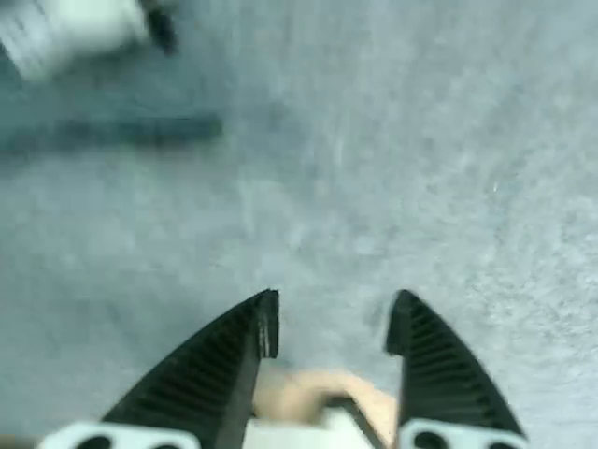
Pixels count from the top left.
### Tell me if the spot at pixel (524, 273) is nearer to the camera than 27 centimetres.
Yes

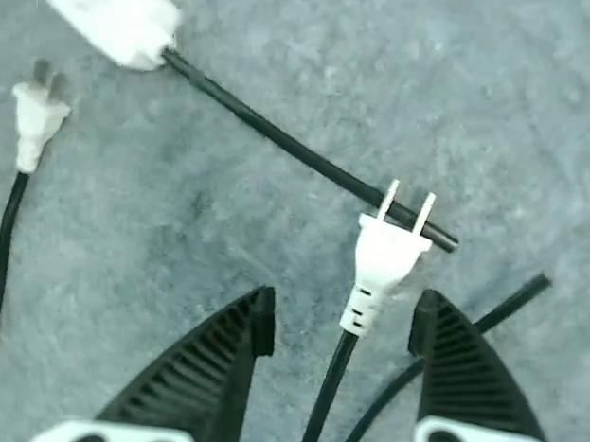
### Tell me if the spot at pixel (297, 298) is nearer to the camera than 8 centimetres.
No

